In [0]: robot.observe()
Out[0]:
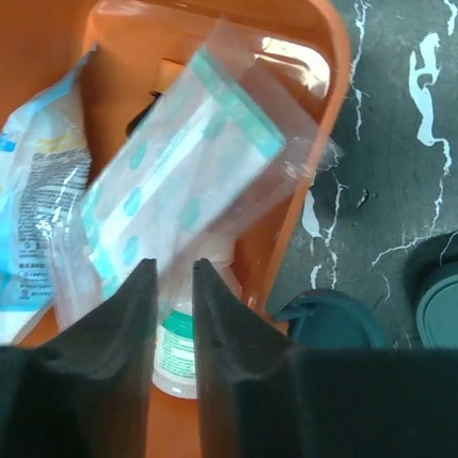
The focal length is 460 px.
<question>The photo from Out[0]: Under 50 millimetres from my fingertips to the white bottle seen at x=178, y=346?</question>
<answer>no</answer>
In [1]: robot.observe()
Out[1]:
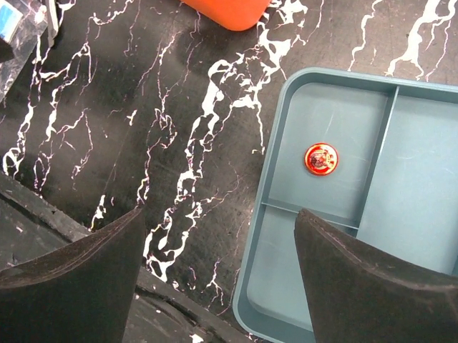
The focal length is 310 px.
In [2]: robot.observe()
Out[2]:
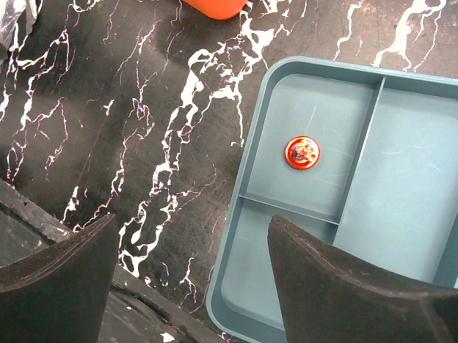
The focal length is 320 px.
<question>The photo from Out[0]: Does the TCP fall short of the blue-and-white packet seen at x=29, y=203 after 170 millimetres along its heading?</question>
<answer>no</answer>
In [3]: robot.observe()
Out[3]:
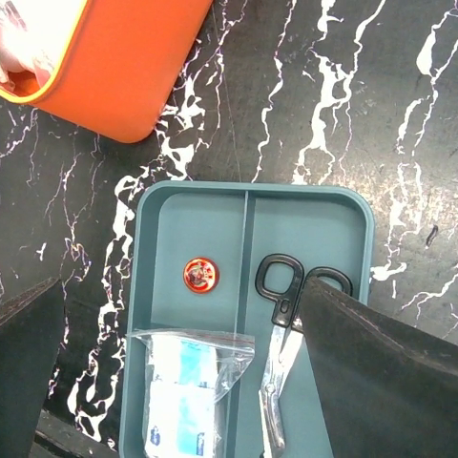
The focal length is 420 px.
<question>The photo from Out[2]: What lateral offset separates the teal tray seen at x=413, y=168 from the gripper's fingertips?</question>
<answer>It's 159 millimetres to the right.</answer>
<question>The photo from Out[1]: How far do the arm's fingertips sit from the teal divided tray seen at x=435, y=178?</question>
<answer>My estimate: 178 millimetres.</answer>
